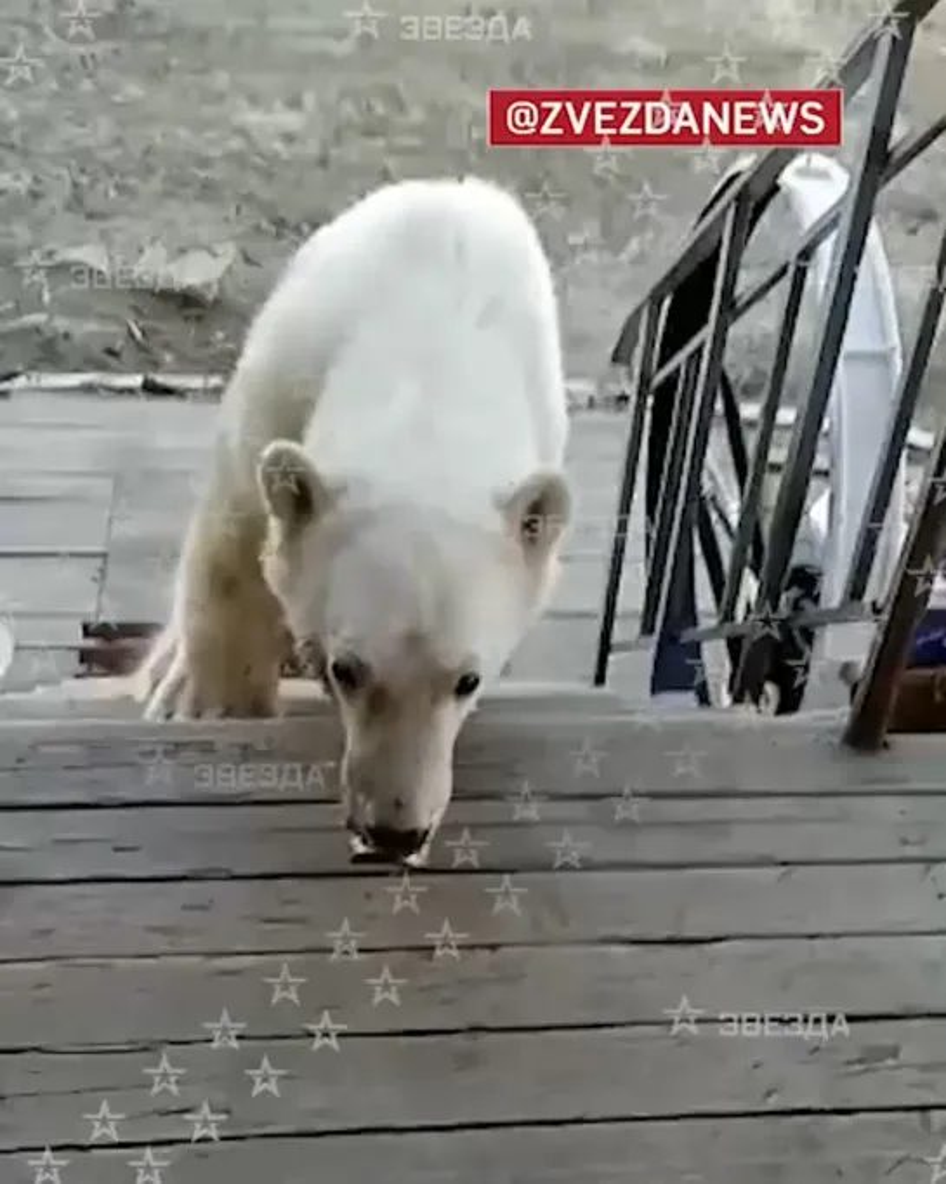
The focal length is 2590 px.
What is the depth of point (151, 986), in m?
2.624
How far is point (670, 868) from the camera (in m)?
2.805
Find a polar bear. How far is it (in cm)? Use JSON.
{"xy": [384, 492], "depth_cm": 294.8}
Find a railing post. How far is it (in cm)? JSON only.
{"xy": [823, 353], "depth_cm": 309.6}
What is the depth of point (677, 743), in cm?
300.4
